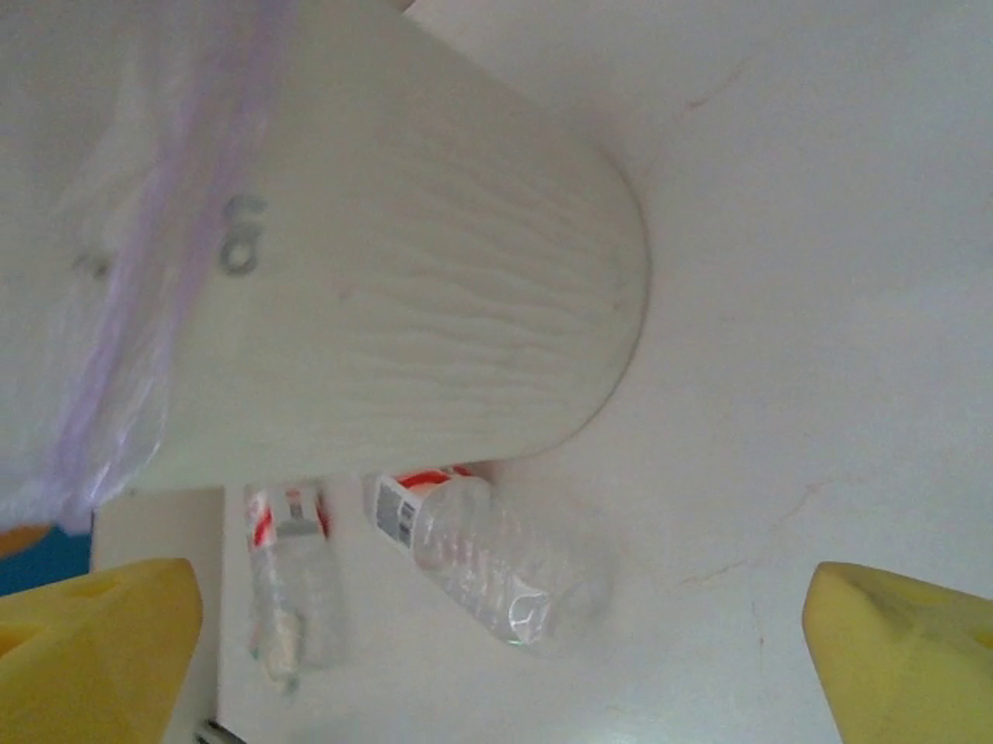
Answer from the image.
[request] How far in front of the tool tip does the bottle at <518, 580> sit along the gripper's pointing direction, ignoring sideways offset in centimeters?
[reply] 20.5 cm.
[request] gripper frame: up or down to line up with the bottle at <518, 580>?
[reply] Down.
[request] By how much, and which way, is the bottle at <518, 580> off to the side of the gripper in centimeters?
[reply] Right by 1.2 cm.
